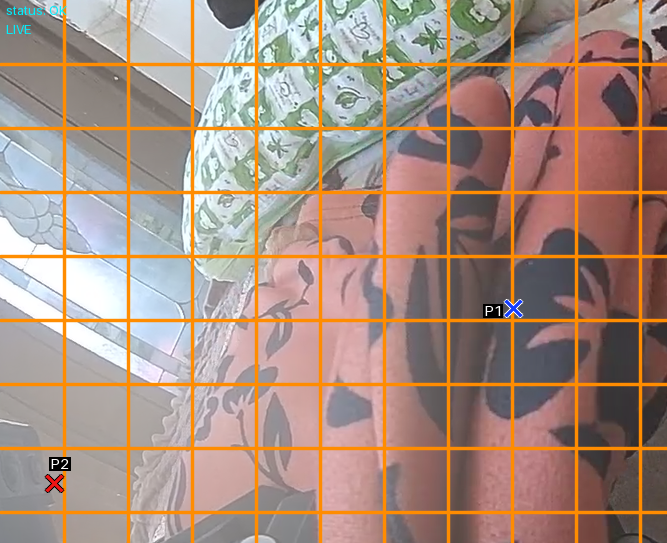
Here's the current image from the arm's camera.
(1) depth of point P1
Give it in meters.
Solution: 0.067m.
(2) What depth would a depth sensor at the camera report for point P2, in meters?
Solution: 0.824m.
